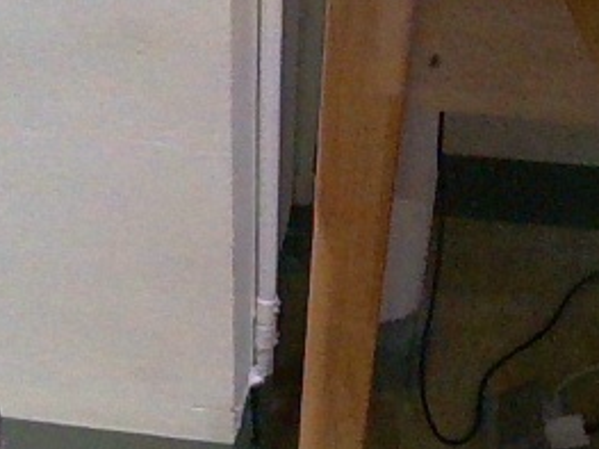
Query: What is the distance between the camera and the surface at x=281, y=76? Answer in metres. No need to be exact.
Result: ~0.84m
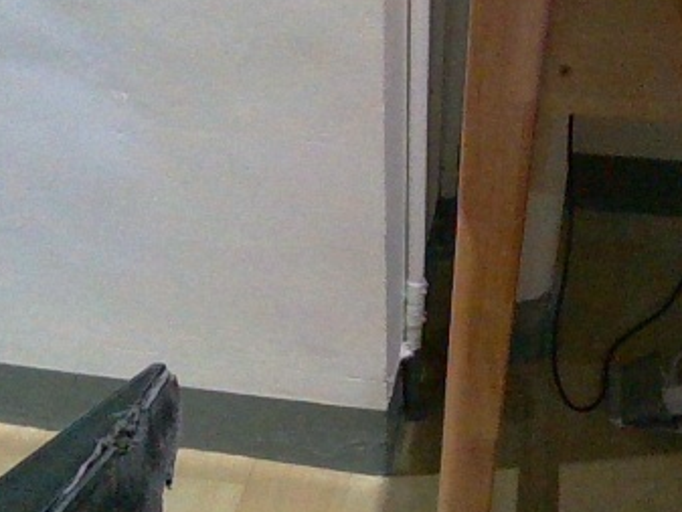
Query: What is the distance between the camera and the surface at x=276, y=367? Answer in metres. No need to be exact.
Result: ~0.99m
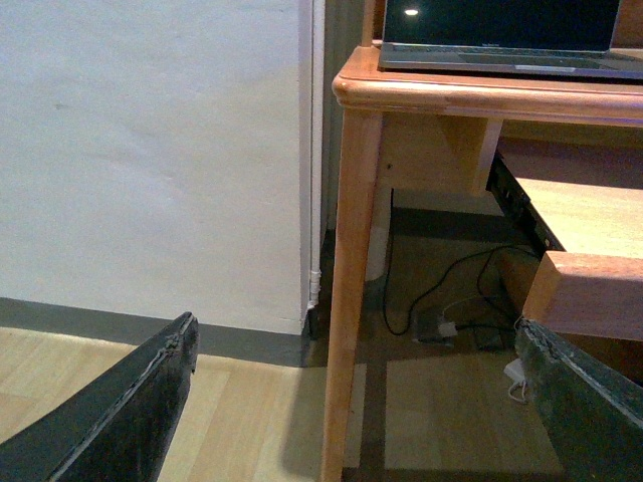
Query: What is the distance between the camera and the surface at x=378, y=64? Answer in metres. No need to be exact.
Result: ~0.44m
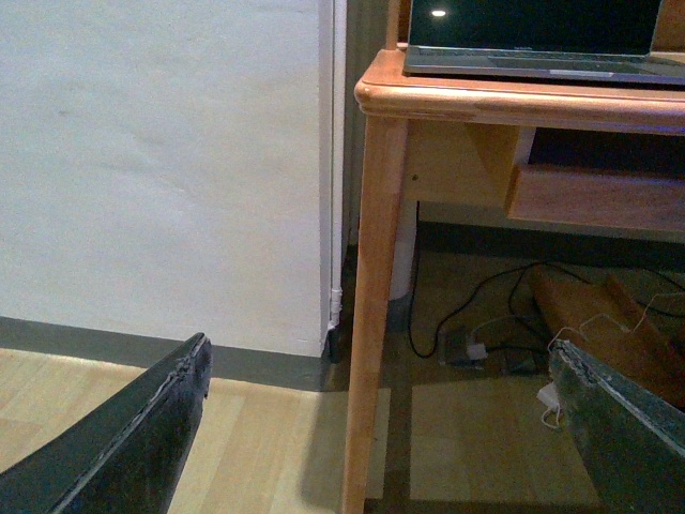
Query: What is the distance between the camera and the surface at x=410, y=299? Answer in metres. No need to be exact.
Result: ~1.17m
